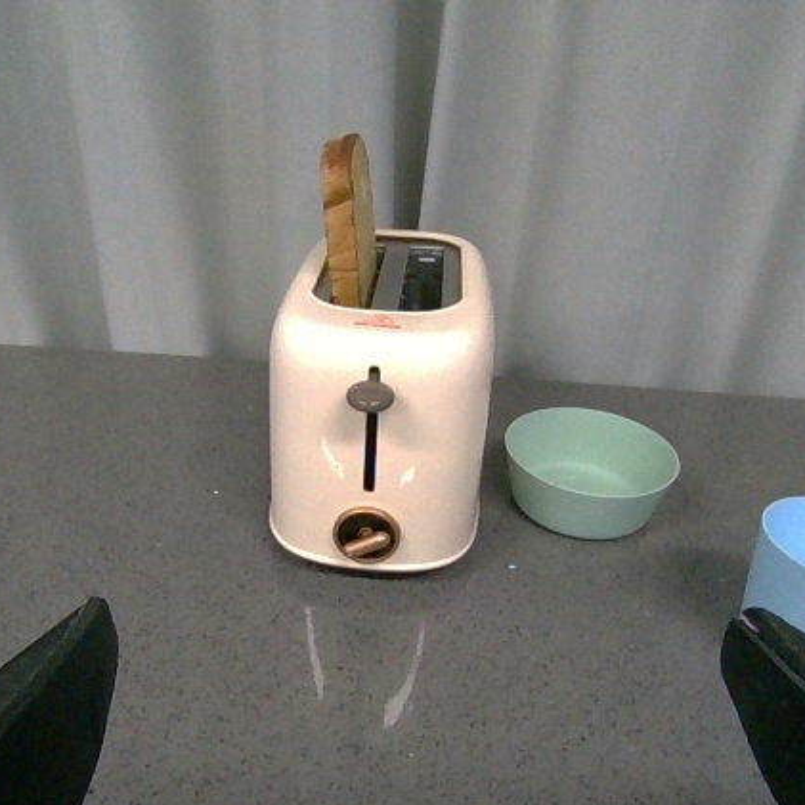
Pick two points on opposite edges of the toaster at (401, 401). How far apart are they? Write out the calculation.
Actual span ≈ 12.0 cm
Opposite edges: (270, 401), (488, 401)
Span in pixels = 488 − 270 = 218 px
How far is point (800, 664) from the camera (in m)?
0.09
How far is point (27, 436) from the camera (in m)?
0.62
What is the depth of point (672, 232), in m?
0.65
